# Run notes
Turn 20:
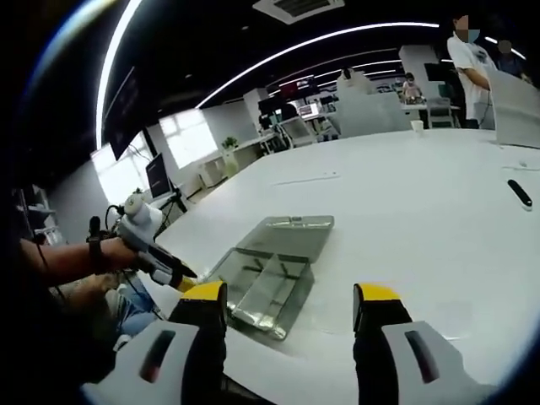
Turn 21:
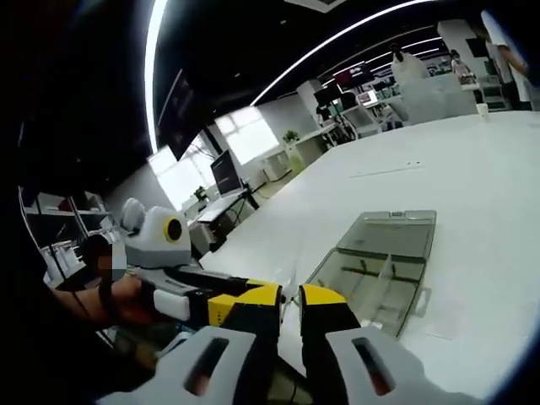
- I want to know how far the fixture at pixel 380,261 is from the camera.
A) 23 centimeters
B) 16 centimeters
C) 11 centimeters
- A
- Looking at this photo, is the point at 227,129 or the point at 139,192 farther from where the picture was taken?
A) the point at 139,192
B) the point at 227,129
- B
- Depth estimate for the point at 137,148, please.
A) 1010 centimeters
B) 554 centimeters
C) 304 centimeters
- C
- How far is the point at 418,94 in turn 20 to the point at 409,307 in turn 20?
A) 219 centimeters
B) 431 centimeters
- B
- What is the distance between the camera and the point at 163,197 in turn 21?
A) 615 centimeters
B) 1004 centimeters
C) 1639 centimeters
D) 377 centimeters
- D
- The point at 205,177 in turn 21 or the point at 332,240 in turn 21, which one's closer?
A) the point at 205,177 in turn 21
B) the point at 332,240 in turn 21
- B
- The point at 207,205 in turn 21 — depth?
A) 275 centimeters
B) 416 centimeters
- A
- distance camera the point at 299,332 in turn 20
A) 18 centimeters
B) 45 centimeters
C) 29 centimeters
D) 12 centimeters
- A
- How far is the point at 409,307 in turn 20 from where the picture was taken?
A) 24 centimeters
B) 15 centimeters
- B
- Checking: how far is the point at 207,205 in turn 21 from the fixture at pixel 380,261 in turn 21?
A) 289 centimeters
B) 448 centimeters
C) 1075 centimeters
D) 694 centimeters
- A
